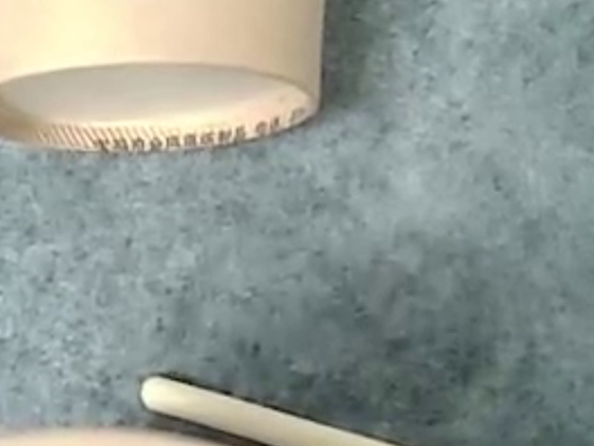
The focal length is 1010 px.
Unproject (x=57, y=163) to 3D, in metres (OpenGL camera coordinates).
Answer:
(-0.039, 0.010, -0.164)

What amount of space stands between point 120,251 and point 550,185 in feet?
0.22

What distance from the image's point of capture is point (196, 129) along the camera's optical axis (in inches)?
6.30

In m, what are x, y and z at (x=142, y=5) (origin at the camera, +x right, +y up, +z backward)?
(-0.018, 0.025, -0.119)

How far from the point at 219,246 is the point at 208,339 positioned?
1.5cm

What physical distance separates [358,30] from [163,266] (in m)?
0.05

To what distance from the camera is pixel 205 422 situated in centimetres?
15.1

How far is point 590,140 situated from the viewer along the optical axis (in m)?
0.16

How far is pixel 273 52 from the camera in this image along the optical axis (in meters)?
0.13

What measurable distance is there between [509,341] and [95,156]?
71 millimetres

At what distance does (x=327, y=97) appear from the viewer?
165mm

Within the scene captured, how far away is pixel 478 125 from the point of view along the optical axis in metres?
0.16

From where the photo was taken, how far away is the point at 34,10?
0.12 metres

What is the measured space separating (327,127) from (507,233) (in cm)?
3.2

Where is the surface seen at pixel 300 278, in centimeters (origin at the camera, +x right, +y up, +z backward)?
(0.1, -0.9, -15.8)

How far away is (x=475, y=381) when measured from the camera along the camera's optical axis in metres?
0.15

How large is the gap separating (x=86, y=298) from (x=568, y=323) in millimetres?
73

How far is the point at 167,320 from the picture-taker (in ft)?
0.52
